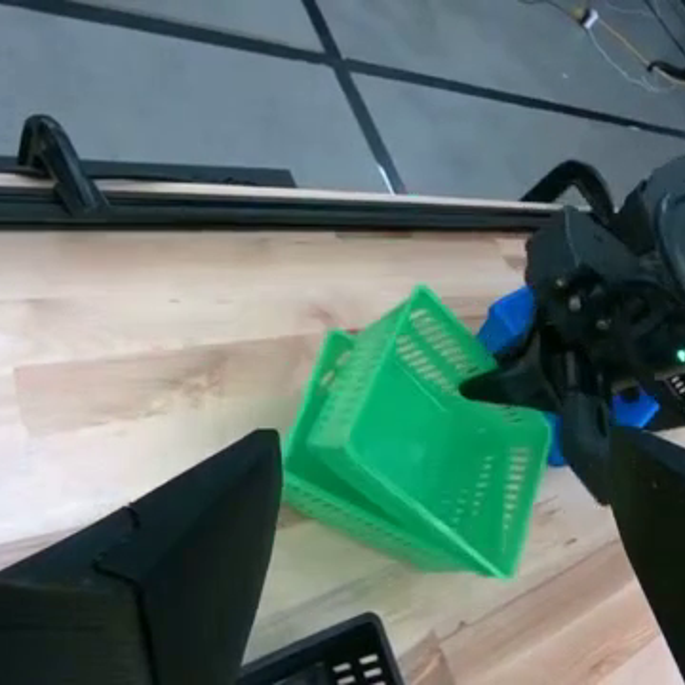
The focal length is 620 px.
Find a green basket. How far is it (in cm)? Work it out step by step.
Location: (429, 455)
Endpoints: (314, 380), (539, 477)
Size in pixels = √((539 - 314)² + (477 - 380)²) = 245 px
Actual size ≈ 15.5 cm
Depth = focal length · actual size / size in pixels = 620 · 15.5 / 245 = 39.2 cm
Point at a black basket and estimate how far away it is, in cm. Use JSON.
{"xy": [345, 655], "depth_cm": 33.2}
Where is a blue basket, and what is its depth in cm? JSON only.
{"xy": [508, 314], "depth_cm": 48.6}
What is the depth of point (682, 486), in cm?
8.2
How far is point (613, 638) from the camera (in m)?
0.47
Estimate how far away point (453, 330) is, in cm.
38.3
